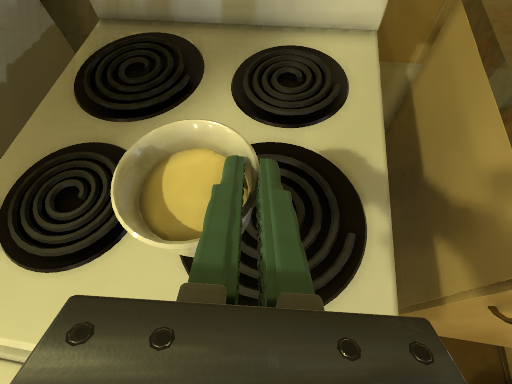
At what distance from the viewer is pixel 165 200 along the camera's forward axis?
0.17 metres

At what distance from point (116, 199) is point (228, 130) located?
75 mm

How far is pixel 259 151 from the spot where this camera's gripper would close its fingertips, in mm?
211

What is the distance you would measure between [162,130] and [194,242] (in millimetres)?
77

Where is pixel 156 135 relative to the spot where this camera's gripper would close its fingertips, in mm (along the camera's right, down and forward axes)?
(-59, -22, 5)

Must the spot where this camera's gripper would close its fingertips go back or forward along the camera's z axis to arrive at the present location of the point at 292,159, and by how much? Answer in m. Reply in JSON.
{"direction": "forward", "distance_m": 0.185}

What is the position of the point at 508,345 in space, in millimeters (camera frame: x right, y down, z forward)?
(794, 483, 876)

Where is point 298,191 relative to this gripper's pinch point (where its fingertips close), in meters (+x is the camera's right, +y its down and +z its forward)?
(0.056, 0.013, 0.175)

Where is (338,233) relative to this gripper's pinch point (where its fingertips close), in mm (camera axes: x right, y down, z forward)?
(96, 60, 147)

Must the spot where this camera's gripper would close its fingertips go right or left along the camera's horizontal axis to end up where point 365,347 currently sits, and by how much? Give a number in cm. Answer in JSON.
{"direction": "right", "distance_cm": 2.5}

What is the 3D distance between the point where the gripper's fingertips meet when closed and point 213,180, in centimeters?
2.8

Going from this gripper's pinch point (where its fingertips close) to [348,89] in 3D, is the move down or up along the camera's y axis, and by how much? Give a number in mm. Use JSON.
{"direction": "up", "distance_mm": 142}

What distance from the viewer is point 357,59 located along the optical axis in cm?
45.6

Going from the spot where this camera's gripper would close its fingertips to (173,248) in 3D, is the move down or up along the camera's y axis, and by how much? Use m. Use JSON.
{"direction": "down", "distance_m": 0.041}

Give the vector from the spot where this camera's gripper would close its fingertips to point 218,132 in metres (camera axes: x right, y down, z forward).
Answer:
(-0.021, -0.024, 0.008)

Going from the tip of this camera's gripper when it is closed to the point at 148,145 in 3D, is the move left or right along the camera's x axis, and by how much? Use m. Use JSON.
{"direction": "left", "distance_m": 0.064}

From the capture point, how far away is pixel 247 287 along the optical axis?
28.2 centimetres

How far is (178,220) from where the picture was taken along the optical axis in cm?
16.7

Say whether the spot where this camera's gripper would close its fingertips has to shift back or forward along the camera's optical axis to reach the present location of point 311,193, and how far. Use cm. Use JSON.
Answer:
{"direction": "forward", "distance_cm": 16.1}

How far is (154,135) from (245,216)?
0.08 metres
